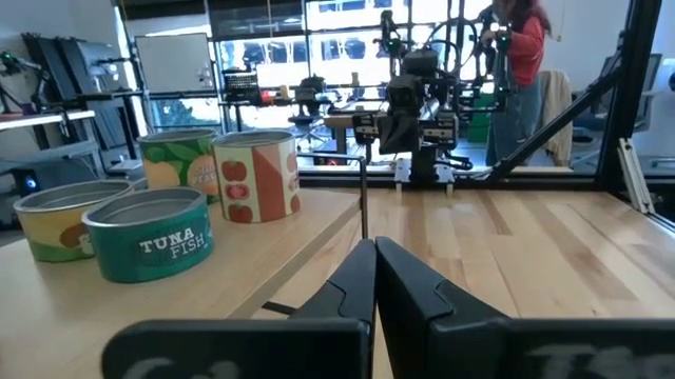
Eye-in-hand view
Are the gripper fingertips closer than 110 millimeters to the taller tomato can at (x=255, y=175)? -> no
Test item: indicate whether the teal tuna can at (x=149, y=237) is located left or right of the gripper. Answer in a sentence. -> To grasp the teal tuna can at (x=149, y=237), the jaws have to slide left.
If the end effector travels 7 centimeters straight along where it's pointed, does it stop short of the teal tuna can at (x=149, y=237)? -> no
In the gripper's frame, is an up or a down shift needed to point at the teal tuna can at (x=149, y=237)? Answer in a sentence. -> For pointing at the teal tuna can at (x=149, y=237), the required vertical shift in the end effector's frame is down.
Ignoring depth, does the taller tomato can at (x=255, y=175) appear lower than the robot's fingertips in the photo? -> No.
